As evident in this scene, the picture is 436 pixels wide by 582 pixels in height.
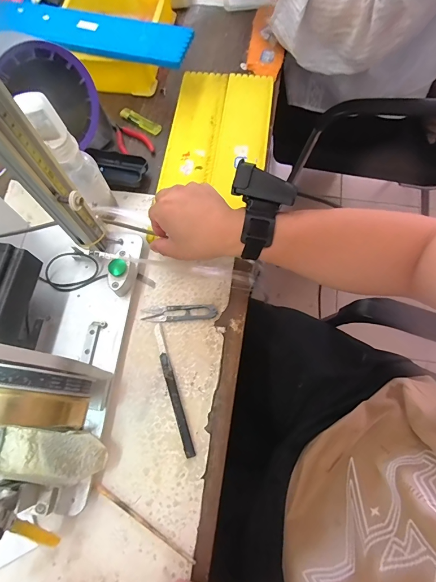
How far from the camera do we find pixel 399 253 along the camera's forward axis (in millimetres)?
346

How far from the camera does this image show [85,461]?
0.365 metres

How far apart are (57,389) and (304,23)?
65.9 centimetres

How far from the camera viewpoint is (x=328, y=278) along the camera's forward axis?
0.386 m

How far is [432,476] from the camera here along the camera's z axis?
10.87 inches

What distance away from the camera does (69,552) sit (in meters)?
0.356

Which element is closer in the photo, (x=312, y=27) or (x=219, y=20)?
(x=312, y=27)

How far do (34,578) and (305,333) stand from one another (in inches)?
17.84

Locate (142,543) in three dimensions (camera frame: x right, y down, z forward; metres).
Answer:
(-0.084, 0.282, 0.357)

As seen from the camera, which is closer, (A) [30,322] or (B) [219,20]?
(A) [30,322]

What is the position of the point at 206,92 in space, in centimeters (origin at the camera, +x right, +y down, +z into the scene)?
(-2.1, -35.2, 56.7)

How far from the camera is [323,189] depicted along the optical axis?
1311 millimetres

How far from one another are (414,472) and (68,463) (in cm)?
35.7

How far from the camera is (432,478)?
0.274 m

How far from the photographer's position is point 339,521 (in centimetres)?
34.9

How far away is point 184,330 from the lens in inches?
17.30

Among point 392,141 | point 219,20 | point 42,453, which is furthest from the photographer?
point 392,141

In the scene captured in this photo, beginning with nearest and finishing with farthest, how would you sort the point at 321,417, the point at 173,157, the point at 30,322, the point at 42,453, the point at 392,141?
the point at 42,453, the point at 30,322, the point at 321,417, the point at 173,157, the point at 392,141

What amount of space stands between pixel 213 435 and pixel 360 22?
64.4cm

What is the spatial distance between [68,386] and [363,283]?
327 mm

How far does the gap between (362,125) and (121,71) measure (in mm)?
531

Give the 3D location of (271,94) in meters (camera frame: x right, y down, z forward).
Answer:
(0.095, -0.345, 0.561)

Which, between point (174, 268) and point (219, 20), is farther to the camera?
point (219, 20)
